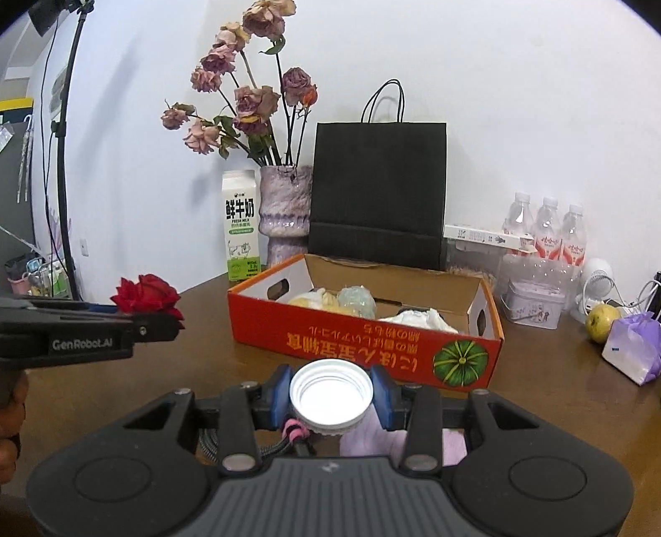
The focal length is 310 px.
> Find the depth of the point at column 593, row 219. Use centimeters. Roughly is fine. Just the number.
48
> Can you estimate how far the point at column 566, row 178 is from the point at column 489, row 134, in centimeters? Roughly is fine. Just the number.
19
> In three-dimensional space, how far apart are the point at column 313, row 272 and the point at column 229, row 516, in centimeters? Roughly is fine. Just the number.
55
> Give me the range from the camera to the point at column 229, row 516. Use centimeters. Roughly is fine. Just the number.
4
